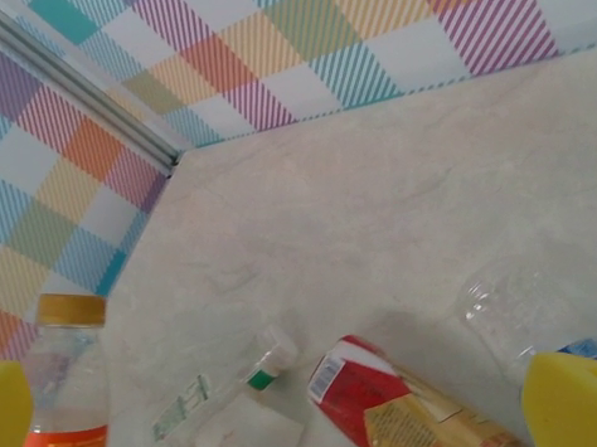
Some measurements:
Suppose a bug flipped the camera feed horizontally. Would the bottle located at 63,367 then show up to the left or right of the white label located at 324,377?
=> Right
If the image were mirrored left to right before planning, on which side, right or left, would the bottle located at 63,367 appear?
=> Right
